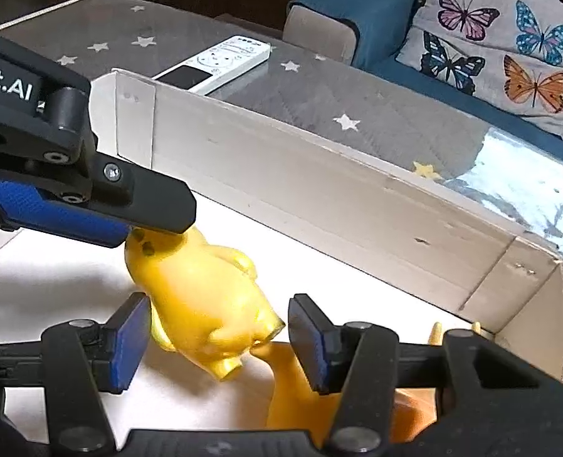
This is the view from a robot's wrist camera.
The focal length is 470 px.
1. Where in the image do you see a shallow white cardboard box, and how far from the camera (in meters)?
(345, 175), 0.237 metres
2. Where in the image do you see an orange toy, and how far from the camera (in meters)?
(290, 390), 0.161 metres
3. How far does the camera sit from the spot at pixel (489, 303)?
About 0.236 metres.
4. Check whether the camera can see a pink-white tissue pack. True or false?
False.
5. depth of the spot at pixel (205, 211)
About 0.278 metres.
